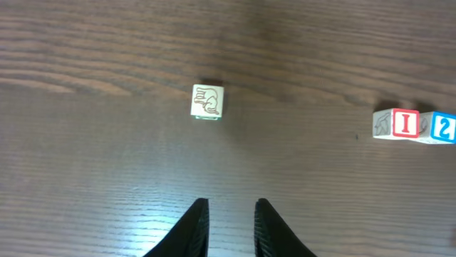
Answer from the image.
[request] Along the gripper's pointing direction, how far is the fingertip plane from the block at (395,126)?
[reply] 14.4 centimetres from the fingertips.
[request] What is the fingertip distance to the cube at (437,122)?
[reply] Estimated at 26.4 centimetres.
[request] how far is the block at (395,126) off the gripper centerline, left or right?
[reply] 17.1 centimetres to the right, approximately.
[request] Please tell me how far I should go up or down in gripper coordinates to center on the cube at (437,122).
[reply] Move 2.7 centimetres down.
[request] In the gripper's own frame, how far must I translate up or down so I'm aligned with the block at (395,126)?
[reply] Move 3.0 centimetres down.
